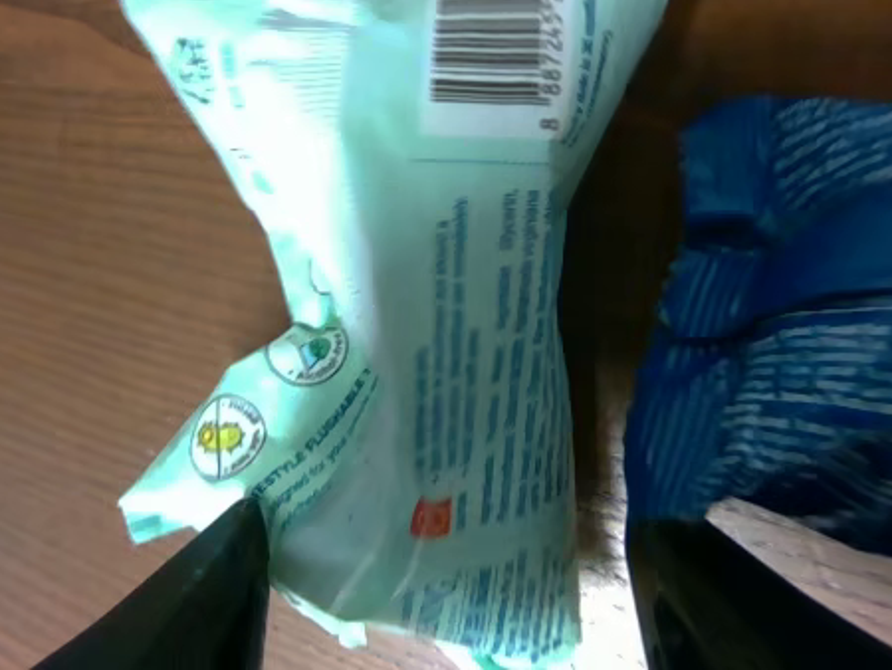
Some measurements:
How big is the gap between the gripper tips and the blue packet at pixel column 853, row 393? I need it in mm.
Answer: 59
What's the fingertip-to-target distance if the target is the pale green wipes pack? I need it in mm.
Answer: 65
